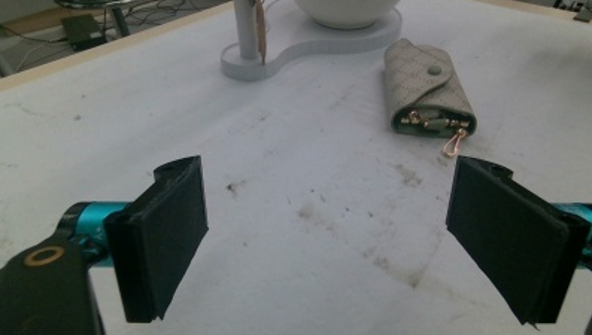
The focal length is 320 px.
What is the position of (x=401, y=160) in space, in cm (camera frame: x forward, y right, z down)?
(23.0, 7.5, -0.5)

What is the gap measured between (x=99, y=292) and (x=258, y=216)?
8.8cm

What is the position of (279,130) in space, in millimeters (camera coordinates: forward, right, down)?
(254, -13, -29)

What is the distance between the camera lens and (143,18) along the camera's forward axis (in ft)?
6.682

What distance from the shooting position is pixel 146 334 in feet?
0.473

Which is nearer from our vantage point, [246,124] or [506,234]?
[506,234]

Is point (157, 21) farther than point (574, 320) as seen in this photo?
Yes

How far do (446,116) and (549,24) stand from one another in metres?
0.336

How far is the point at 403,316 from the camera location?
0.150 meters

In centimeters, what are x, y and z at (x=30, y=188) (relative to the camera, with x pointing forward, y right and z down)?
(20.8, -17.1, 1.3)

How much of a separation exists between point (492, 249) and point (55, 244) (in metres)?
0.104

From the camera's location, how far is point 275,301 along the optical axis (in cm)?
15.5

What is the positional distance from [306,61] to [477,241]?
0.283 m

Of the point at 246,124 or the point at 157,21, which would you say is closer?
the point at 246,124

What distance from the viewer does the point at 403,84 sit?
0.830 feet

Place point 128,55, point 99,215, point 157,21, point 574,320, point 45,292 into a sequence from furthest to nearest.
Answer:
point 157,21 > point 128,55 > point 574,320 > point 99,215 > point 45,292

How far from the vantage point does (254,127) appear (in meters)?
0.256

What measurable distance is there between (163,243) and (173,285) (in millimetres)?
12

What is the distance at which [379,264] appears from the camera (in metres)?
0.170

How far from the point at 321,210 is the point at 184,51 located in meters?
0.261

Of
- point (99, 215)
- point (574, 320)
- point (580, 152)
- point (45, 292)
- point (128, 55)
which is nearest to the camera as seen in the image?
point (45, 292)

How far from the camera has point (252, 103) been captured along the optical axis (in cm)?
28.1

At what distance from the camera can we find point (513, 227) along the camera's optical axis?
0.250 ft
